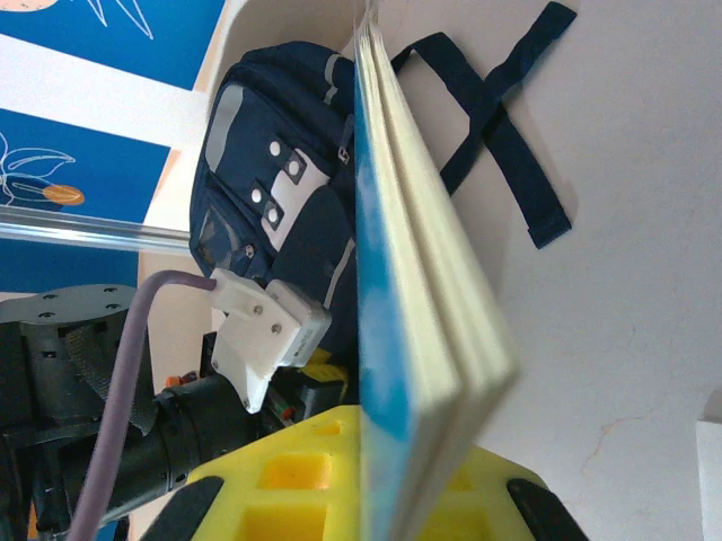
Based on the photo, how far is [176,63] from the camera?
547mm

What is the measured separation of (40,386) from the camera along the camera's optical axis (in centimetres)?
19.8

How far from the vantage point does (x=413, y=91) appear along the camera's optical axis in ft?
1.293

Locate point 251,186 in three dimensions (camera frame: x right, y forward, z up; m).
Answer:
(-0.116, 0.482, 0.090)

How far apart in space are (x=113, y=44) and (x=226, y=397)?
0.466m

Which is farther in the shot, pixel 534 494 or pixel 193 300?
pixel 193 300

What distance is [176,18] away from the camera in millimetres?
494

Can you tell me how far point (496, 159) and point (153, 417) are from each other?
265mm

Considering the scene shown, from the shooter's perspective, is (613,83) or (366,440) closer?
(366,440)

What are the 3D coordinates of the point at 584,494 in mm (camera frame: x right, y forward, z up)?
(122, 235, -122)

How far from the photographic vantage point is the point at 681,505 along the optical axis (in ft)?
0.652

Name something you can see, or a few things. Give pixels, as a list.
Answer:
- blue-band book (415, 282)

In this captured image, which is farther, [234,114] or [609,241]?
[234,114]

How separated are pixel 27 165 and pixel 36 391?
633 millimetres

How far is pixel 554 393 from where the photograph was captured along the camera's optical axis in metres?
0.256

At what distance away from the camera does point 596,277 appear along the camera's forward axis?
242mm

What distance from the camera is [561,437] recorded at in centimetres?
25.0

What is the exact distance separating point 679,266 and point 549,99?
130 mm
